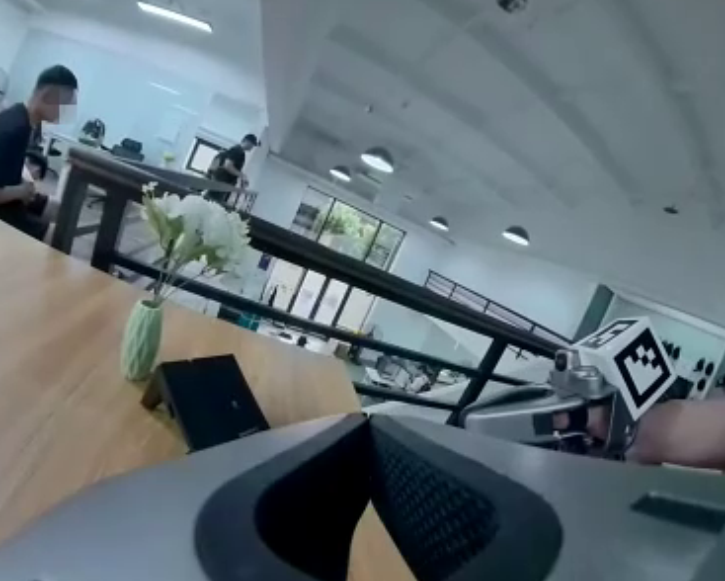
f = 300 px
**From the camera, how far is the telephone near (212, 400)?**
353 mm

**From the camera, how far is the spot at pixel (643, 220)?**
3999 mm

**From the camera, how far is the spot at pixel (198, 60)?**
3742 mm

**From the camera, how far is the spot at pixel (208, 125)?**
4224 mm

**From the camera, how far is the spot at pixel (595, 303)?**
5152 mm

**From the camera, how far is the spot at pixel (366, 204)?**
6321 mm

